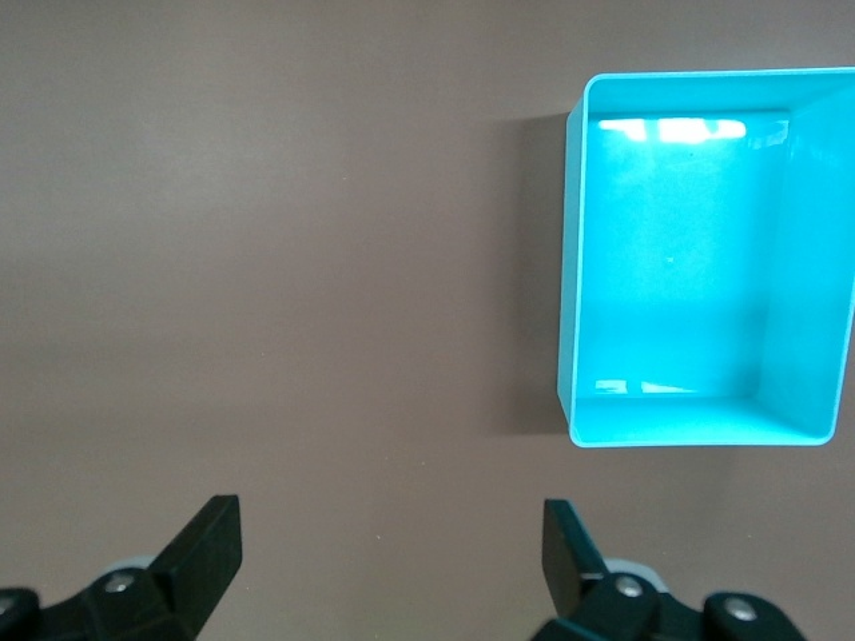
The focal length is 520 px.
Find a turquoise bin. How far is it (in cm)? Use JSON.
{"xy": [708, 273], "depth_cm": 53.6}
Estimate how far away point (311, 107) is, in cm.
51.2
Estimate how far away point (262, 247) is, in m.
0.54
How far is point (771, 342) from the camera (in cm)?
53.7
